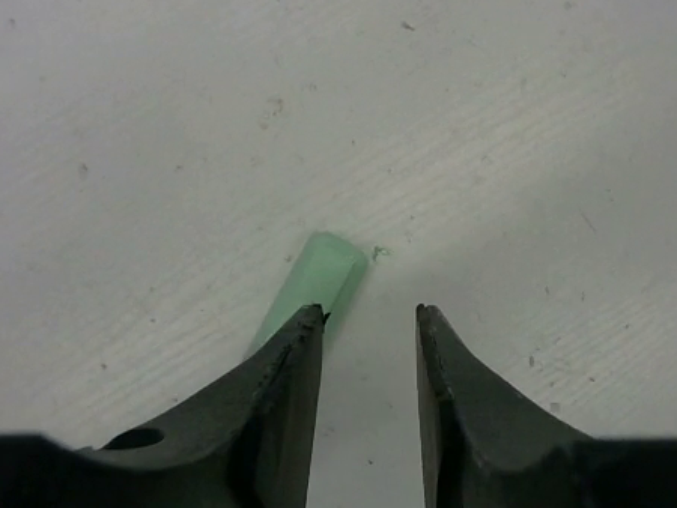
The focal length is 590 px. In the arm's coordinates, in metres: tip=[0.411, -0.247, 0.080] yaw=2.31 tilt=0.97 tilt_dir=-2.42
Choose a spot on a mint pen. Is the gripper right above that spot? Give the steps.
Mint pen: at (313, 289)
Where the gripper would land: (378, 307)
Offset right in the picture: about -0.024 m
Offset up in the picture: about 0.007 m
Picture right, in the arm's axes = (cos(yaw), sin(yaw)) = (cos(2.31), sin(2.31)) = (-0.674, 0.739)
Picture up, in the arm's axes = (-sin(yaw), cos(yaw)) = (-0.739, -0.674)
Move = offset right * picture right + offset up * picture up = -0.024 * (-0.674, 0.739) + 0.007 * (-0.739, -0.674) = (0.011, -0.022) m
Goal = tip + move = (0.411, -0.247) + (0.011, -0.022) = (0.422, -0.269) m
Length of the move = sqrt(0.011^2 + (-0.022)^2) = 0.025 m
Lined up (within 0.02 m)? 0.025 >= 0.02, so no
